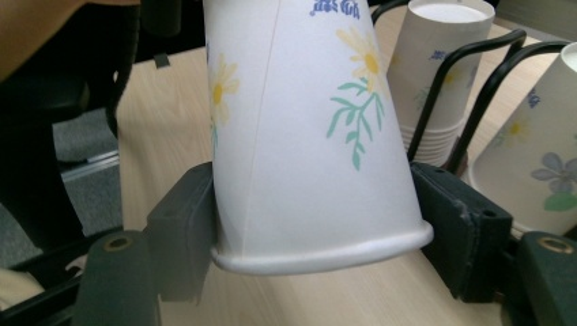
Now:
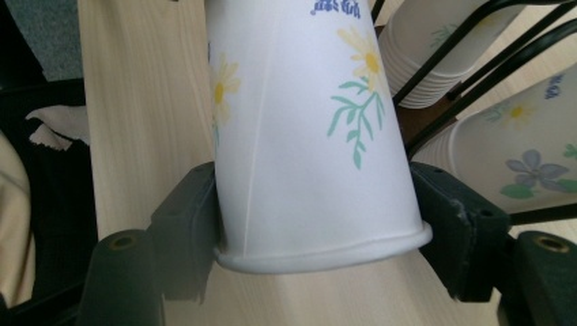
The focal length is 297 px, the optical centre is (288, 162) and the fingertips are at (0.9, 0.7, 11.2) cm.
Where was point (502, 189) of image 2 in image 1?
[545, 204]
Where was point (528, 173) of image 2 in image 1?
[558, 177]
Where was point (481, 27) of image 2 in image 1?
[451, 83]
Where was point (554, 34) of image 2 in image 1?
[509, 61]
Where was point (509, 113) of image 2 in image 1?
[509, 132]
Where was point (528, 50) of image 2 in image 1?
[493, 79]
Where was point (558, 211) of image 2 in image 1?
out of view
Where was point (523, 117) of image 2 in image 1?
[522, 130]
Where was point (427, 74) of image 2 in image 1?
[423, 132]
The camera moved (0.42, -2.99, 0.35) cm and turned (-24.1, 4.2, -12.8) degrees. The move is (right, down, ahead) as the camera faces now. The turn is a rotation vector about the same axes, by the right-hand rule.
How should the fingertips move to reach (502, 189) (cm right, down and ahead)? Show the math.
In image 1: (545, 204)
Lens distortion: small
Without the rotation = (545, 204) rotated by (24.1, -4.2, 12.8) degrees = (506, 130)
Shift in y = 130 - 189 = -59 px
Pixels from centre = 130 - 162 = -32 px
Depth = (focal length * move down - pixels from centre * move ahead) / shift = (297 * (-2.99) - (-32) * 0.35) / (-59) = (-888.03 - (-11.2)) / (-59) = -876.83 / (-59) = 14.9 cm
Right of the camera: about 10.9 cm
Down from the camera: about 1.4 cm
From the fingertips = (right, down, depth) - fingertips = (10.9, 1.4, 14.9) - (0.9, 0.7, 11.2) = (10.0, 0.7, 3.7) cm
Between the fingers? no
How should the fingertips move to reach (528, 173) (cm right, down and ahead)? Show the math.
In image 1: (558, 177)
Lens distortion: small
Without the rotation = (558, 177) rotated by (24.1, -4.2, 12.8) degrees = (531, 109)
Shift in y = 109 - 173 = -64 px
Pixels from centre = 109 - 162 = -53 px
Depth = (focal length * move down - pixels from centre * move ahead) / shift = (297 * (-2.99) - (-53) * 0.35) / (-64) = (-888.03 - (-18.55)) / (-64) = -869.48 / (-64) = 13.6 cm
Right of the camera: about 11.2 cm
Down from the camera: about 0.5 cm
From the fingertips = (right, down, depth) - fingertips = (11.2, 0.5, 13.6) - (0.9, 0.7, 11.2) = (10.3, -0.2, 2.4) cm
Between the fingers? no
